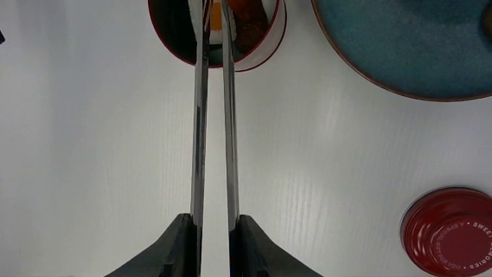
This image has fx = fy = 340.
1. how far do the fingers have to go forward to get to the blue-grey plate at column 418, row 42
16.7 centimetres along the approach axis.
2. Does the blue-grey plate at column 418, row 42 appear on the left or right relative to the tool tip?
Easy: right.
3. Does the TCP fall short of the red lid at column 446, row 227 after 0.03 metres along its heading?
Yep
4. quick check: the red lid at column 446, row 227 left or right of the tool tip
From what I can see, right.
